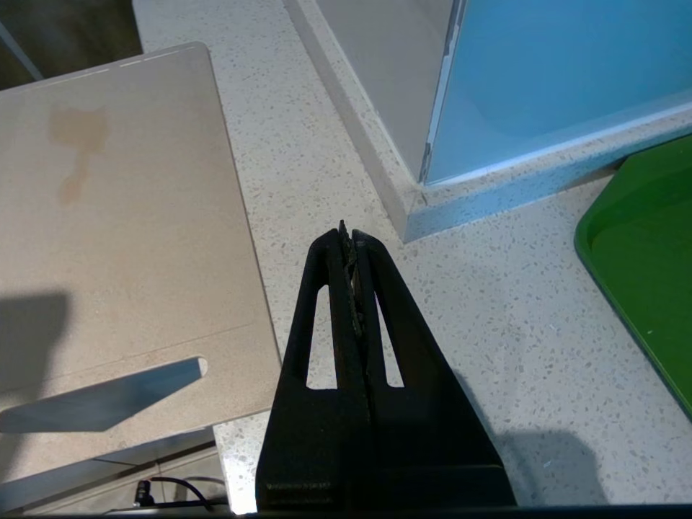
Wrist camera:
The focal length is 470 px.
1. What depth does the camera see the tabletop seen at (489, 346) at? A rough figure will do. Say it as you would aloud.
thirty-two centimetres
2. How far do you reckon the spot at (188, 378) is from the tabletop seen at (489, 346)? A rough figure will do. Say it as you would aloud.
twenty-one centimetres
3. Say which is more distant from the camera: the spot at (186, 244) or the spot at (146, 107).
the spot at (146, 107)
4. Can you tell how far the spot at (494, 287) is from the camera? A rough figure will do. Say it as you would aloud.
thirty-four centimetres
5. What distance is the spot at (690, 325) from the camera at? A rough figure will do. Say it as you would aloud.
thirty-three centimetres
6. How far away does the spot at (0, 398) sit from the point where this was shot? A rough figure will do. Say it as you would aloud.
thirty-one centimetres
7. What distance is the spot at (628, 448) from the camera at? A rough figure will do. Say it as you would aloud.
thirty centimetres
